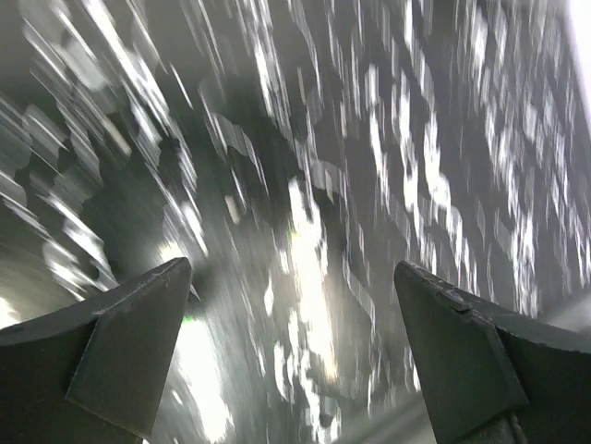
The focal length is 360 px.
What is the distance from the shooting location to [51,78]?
0.742 feet

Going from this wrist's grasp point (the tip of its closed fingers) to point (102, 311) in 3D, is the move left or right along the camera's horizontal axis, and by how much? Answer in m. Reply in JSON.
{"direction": "left", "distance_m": 0.047}

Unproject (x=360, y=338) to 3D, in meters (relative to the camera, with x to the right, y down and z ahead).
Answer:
(0.057, 0.100, 0.320)

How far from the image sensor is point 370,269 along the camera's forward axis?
1.094 feet

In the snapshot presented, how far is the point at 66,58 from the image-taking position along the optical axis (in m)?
0.23

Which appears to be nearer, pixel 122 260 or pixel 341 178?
pixel 122 260

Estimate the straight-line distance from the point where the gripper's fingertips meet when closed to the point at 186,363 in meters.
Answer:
0.14

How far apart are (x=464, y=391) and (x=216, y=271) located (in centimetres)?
20.2

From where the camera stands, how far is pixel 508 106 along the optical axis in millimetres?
476

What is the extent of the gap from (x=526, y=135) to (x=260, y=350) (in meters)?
0.46

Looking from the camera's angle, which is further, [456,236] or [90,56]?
[456,236]

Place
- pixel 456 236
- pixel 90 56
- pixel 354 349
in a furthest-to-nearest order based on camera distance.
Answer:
1. pixel 456 236
2. pixel 354 349
3. pixel 90 56

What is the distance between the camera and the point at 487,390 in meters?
0.08

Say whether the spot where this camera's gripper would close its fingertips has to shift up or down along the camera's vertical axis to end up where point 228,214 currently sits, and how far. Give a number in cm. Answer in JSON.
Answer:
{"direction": "up", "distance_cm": 2.8}

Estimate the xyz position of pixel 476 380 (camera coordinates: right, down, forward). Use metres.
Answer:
(0.043, 0.037, 0.084)

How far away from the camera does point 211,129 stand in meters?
0.27

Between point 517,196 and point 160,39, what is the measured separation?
448 mm

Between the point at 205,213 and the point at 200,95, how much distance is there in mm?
90

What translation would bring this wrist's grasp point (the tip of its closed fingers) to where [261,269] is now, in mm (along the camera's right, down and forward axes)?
(-25, 15, 132)

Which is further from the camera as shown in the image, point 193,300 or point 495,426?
point 193,300

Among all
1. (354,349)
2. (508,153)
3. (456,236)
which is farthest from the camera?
(508,153)

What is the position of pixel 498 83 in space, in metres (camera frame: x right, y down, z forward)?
(0.267, -0.187, 0.472)

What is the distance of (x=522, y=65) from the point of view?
19.89 inches

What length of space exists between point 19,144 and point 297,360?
0.24 metres

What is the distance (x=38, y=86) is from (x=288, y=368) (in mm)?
260

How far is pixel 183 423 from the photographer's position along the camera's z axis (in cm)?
24.2

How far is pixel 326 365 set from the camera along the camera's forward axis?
11.83 inches
